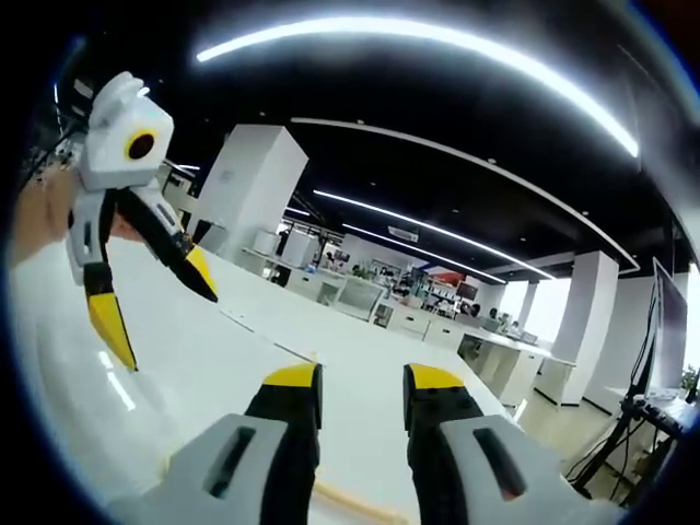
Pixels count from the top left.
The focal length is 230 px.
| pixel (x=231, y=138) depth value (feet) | 9.5 |
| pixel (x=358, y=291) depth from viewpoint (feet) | 7.3 |
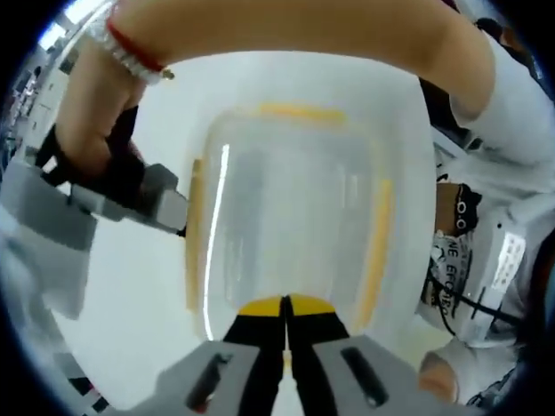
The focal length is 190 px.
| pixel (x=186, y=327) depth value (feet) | 0.6 |
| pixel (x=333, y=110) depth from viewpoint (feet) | 0.6 |
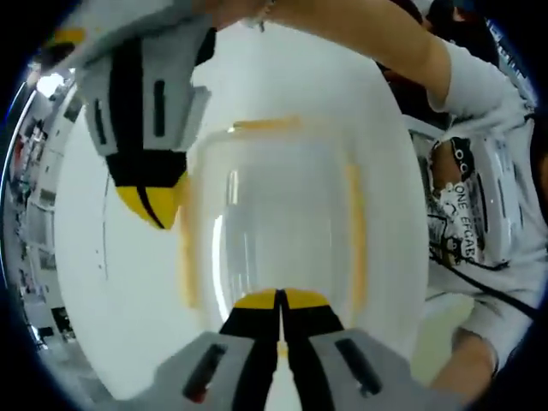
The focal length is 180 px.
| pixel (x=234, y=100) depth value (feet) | 0.8 |
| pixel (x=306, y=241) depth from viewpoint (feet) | 0.7 |
